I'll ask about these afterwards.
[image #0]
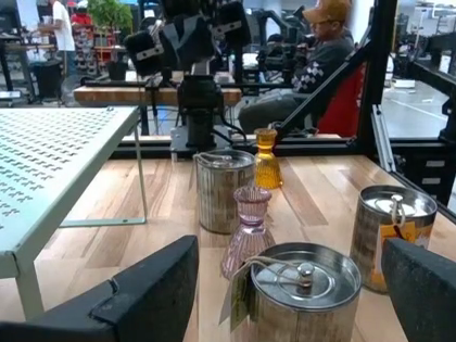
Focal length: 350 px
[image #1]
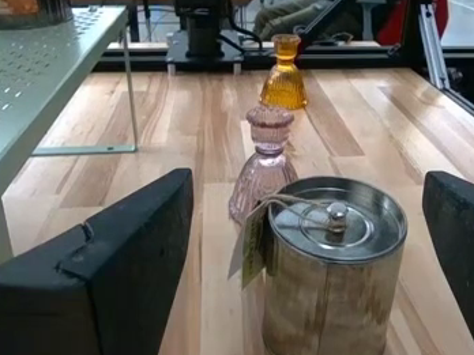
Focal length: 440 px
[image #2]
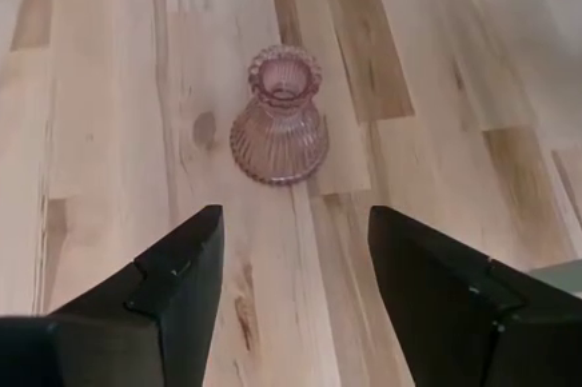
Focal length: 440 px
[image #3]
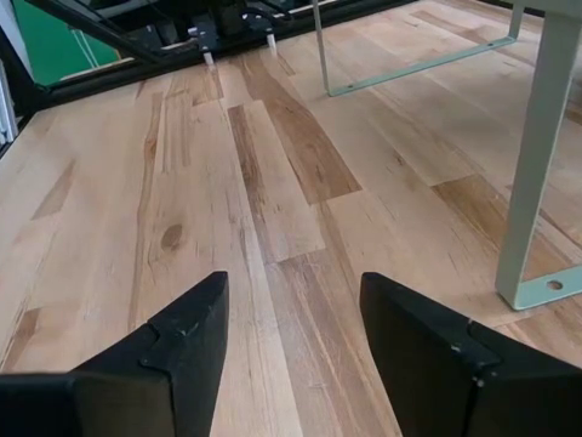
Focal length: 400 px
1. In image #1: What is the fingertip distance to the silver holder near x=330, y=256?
approximately 13 cm
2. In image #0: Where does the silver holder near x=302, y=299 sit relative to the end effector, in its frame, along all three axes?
right: 2 cm, down: 9 cm, forward: 10 cm
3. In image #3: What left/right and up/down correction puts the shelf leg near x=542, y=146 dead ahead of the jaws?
right: 9 cm, up: 3 cm
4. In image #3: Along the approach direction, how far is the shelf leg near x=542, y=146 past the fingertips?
approximately 5 cm
